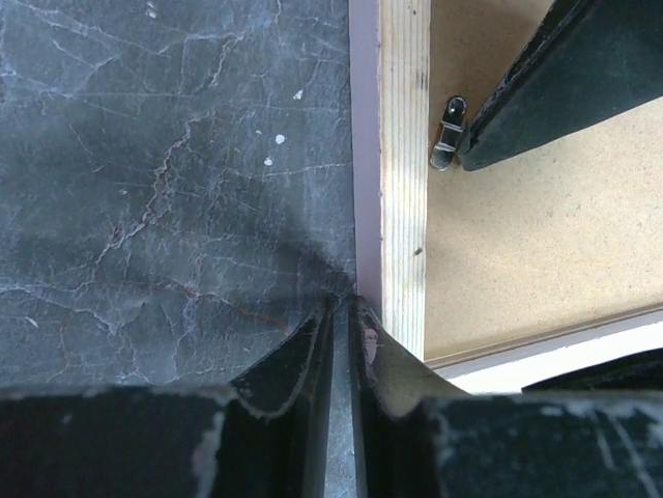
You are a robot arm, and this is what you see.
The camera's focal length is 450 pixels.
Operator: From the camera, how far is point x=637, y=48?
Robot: About 10.3 centimeters.
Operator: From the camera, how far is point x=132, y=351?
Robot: About 13.6 centimeters.
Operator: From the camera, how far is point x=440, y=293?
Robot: About 15.5 centimeters.
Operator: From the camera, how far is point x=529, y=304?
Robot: About 16.9 centimeters.
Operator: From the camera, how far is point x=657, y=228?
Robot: About 18.2 centimeters.
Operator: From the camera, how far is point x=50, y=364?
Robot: About 13.0 centimeters.
